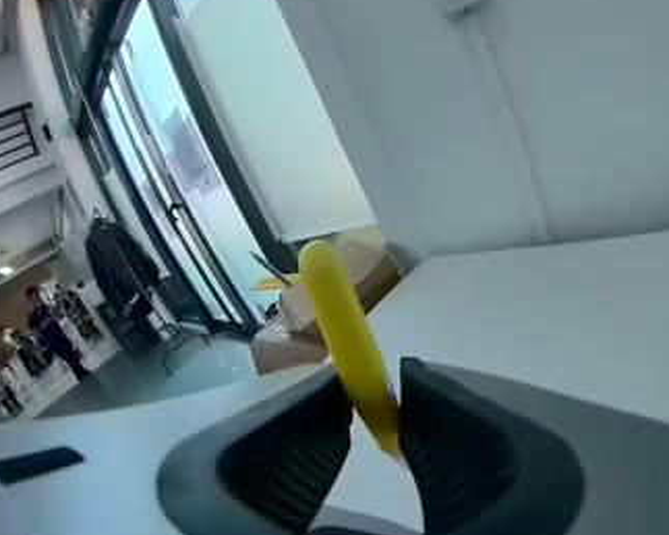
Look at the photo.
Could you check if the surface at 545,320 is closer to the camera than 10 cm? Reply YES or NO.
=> NO
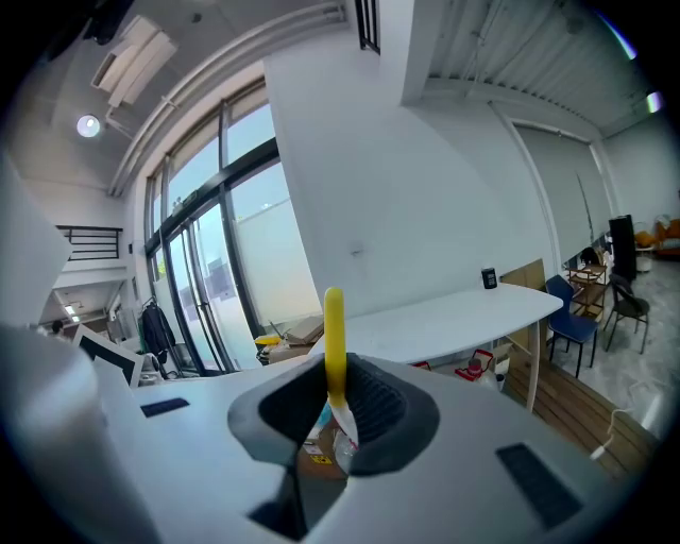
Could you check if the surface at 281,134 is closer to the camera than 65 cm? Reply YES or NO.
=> NO
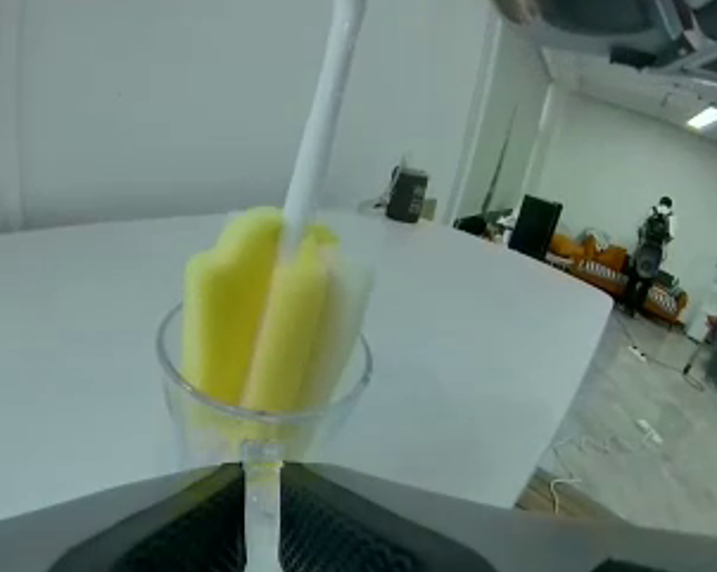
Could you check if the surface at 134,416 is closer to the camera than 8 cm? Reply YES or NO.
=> NO
